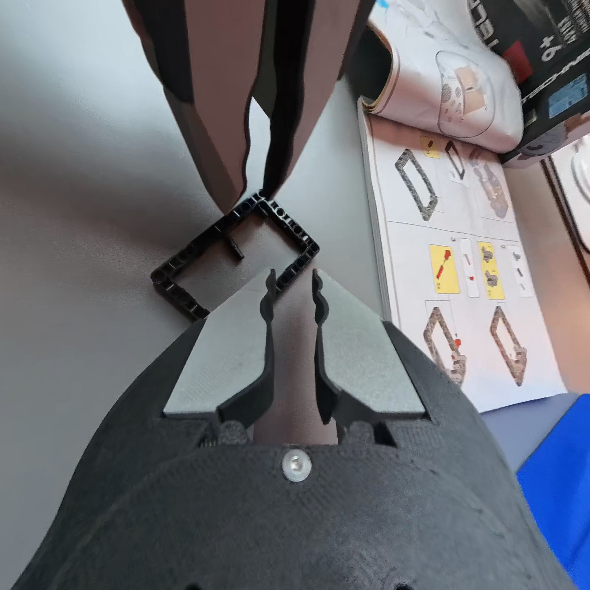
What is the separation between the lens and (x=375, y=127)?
0.701 ft

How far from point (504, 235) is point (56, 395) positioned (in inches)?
14.60

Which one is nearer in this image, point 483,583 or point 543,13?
point 483,583

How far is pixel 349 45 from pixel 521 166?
296mm

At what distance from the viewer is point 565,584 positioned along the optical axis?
0.130ft

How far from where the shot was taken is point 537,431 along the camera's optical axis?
0.223 m

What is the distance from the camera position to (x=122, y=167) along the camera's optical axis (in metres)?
0.136

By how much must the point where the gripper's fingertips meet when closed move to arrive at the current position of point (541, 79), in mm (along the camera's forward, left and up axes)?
(103, -255, 209)

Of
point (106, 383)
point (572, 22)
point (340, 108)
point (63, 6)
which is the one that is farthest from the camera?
point (572, 22)

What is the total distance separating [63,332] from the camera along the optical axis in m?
0.113

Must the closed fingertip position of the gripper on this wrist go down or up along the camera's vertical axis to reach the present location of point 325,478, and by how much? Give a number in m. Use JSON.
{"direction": "down", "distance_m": 0.050}

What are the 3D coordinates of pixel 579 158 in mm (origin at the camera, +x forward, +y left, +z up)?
(370, -426, 204)

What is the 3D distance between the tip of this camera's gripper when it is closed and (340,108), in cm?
15.9

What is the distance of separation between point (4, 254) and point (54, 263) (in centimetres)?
1.8

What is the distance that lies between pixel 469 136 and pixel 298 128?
0.737 ft

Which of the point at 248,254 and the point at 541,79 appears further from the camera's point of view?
the point at 541,79

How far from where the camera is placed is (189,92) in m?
0.074

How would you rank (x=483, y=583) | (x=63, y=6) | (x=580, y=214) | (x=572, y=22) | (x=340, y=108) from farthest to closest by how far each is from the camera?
(x=580, y=214), (x=572, y=22), (x=340, y=108), (x=63, y=6), (x=483, y=583)

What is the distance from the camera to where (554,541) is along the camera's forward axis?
145 millimetres

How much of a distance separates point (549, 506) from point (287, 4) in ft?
1.007

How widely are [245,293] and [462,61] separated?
29.0 cm

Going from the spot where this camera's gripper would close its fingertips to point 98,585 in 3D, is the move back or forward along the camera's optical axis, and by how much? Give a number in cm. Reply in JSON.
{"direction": "back", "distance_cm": 11.6}

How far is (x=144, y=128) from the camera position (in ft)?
0.476

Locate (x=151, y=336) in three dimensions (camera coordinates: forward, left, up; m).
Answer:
(0.126, 0.073, -0.021)

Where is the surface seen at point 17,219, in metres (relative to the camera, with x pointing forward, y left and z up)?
(0.115, 0.129, 0.035)

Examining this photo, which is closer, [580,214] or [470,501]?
[470,501]

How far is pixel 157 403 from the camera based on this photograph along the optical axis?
0.215 feet
